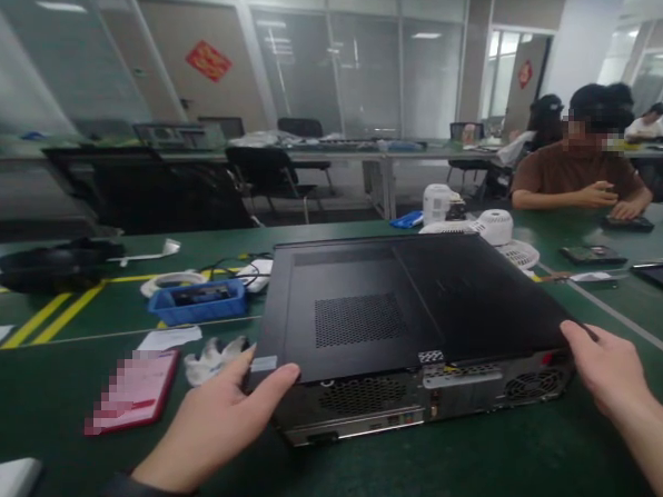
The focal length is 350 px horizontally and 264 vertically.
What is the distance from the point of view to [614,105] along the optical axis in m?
1.15

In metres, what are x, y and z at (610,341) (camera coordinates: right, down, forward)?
(0.290, 0.123, 0.296)

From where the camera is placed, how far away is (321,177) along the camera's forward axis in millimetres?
4914

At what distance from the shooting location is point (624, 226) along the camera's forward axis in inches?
41.60

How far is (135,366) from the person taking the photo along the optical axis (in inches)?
22.83

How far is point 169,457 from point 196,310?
1.503 feet

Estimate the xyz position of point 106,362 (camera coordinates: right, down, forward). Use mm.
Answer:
(-347, 250, 646)

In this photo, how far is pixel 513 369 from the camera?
13.15 inches

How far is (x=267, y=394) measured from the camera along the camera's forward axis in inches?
11.66

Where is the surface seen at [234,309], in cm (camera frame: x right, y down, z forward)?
(-17.3, 15.4, 71.3)

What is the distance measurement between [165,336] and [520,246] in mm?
765

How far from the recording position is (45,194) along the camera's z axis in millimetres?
2735

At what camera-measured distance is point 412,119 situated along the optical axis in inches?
300.36

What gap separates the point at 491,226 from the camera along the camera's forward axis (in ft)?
2.57
